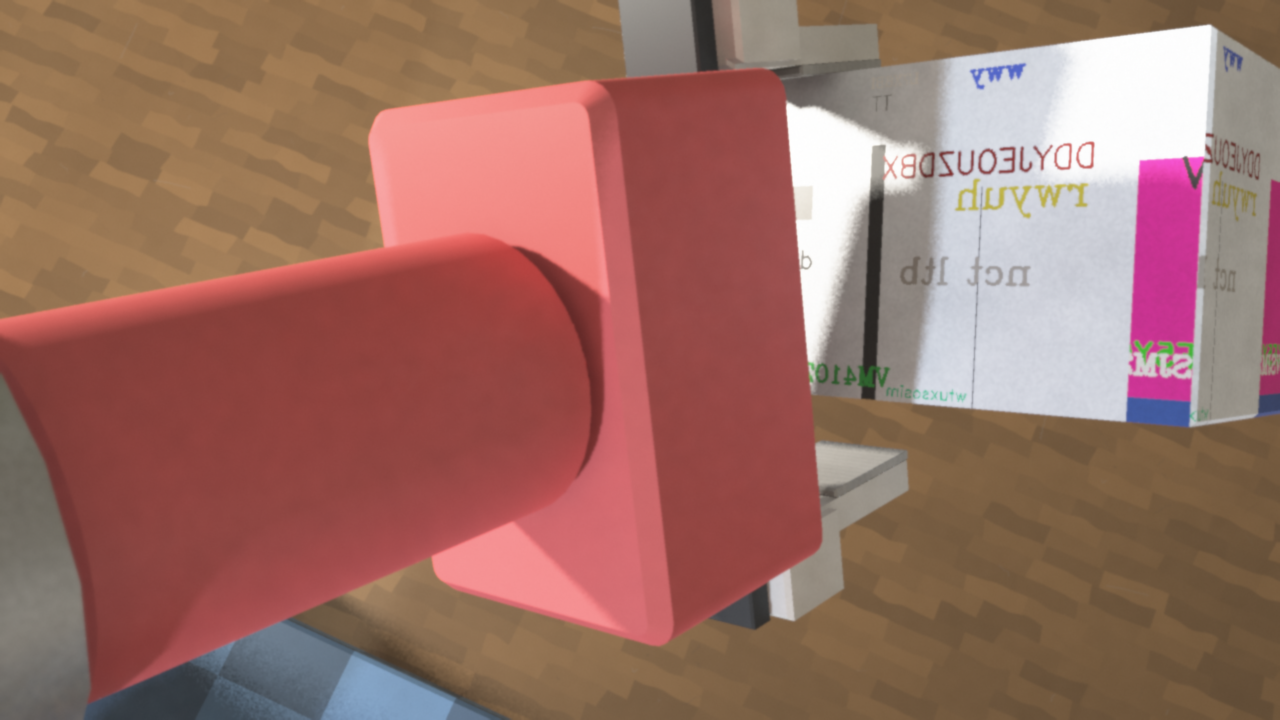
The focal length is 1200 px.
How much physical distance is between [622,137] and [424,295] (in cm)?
3.5

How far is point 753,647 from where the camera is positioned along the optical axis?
1.146 meters

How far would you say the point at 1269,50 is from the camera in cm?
130.7

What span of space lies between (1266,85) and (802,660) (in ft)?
3.244

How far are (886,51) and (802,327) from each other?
1.180m

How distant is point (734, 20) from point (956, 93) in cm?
4.5

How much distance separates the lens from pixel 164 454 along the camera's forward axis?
0.420 ft

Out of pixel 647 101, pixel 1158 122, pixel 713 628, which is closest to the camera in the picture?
pixel 647 101

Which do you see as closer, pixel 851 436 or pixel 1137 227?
pixel 1137 227

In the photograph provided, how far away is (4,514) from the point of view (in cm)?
11.2

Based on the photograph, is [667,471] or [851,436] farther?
[851,436]

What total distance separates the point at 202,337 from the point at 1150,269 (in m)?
0.149

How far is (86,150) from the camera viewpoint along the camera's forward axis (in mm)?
1282

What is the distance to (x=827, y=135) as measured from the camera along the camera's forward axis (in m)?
0.241

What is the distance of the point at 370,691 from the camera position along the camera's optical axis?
556 mm

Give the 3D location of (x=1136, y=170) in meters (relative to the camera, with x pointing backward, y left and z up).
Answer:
(-0.200, -0.083, 0.032)

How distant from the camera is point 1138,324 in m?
0.200

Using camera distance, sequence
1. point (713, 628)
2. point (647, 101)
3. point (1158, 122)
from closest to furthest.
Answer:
point (647, 101) < point (1158, 122) < point (713, 628)

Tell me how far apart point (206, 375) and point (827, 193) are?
14.1 cm

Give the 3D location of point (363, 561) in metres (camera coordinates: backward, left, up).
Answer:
(-0.152, 0.035, -0.026)

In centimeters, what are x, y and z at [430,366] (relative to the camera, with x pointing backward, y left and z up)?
(-15.5, 2.7, -0.1)

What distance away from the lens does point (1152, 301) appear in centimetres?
19.8
